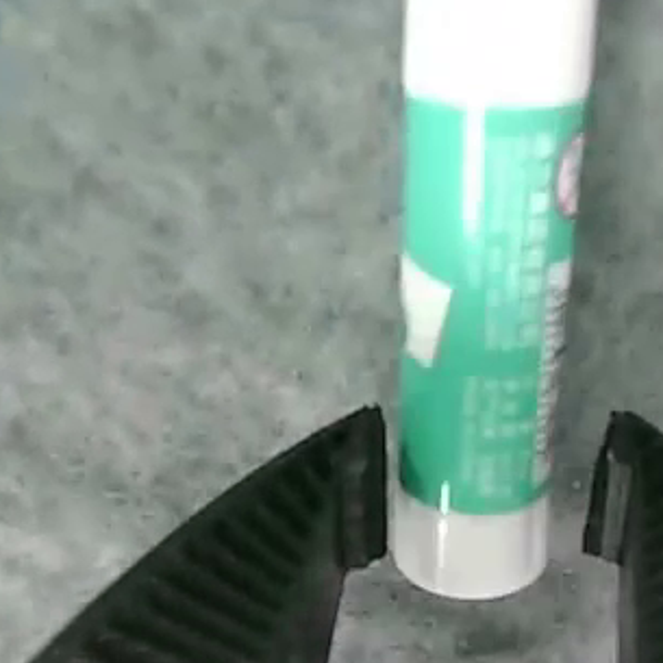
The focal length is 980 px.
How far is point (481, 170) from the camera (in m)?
0.10
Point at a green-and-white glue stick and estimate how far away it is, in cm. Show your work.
Location: (490, 224)
Edge pixels: (401, 229), (572, 237)
Size in the image = √((572 - 401)² + (237 - 229)²) = 171 px
True size ≈ 1.9 cm
Distance = focal length · true size / size in the image = 980 · 1.9 / 171 = 10.9 cm
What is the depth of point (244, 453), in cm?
13.1
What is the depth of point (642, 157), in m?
0.12
